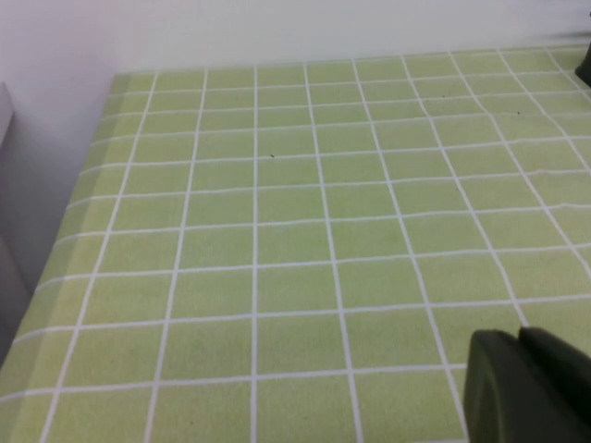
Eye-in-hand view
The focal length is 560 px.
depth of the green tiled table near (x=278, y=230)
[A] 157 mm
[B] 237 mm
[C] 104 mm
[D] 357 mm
[D] 357 mm
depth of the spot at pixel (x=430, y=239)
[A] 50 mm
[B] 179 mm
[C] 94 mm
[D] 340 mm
[D] 340 mm
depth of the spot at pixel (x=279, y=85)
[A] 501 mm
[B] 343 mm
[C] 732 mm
[A] 501 mm
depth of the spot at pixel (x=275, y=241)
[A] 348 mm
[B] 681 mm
[A] 348 mm
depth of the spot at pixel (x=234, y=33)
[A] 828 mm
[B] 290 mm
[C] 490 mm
[C] 490 mm
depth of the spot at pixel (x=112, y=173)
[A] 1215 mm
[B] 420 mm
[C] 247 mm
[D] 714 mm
[B] 420 mm
